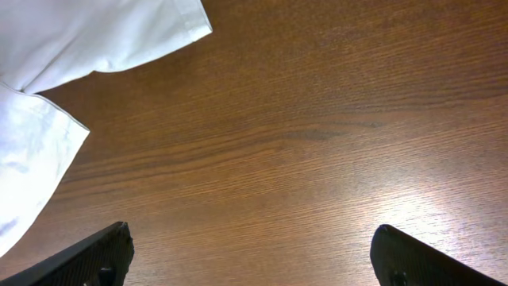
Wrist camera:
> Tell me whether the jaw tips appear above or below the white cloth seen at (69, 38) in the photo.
below
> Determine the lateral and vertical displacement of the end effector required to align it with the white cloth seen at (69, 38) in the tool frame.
19.1 cm left; 5.9 cm up
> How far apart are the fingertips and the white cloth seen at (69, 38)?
around 29.2 cm
